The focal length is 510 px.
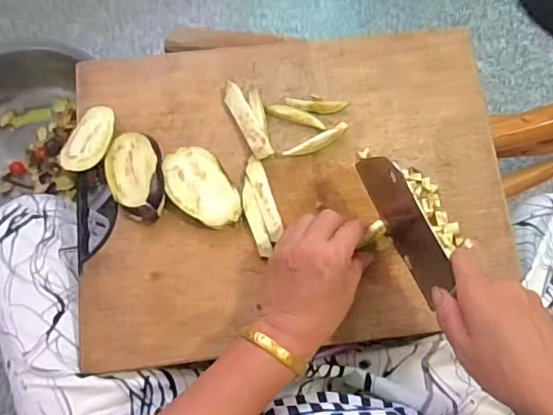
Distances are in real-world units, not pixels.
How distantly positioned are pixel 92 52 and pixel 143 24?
10.7 centimetres

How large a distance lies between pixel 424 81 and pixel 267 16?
556 millimetres

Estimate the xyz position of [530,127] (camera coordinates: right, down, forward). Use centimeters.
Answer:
(26.3, -8.3, 50.9)

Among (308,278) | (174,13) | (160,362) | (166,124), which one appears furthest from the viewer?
(174,13)

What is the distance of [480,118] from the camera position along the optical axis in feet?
1.580

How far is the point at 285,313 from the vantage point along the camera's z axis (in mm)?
386

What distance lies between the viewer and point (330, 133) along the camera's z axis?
18.82 inches

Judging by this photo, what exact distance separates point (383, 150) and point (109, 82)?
273mm

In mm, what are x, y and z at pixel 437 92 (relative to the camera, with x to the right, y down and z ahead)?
(160, -114, 495)

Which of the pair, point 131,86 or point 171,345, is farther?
point 131,86

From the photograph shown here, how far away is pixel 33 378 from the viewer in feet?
1.437

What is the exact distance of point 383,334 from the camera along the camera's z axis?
443mm

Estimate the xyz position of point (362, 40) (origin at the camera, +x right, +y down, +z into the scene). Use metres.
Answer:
(0.088, -0.171, 0.515)

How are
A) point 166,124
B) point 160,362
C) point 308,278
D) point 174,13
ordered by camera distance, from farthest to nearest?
point 174,13
point 166,124
point 160,362
point 308,278

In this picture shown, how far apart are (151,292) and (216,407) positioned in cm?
14.9

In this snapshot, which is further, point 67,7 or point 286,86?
point 67,7

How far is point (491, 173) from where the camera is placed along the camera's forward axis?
471 mm

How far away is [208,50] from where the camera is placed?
52.4 cm

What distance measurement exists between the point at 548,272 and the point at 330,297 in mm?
226

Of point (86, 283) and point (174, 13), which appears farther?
point (174, 13)

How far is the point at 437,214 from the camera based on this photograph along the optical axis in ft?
1.496

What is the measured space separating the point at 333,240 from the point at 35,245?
0.972ft

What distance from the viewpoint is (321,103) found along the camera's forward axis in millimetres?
489
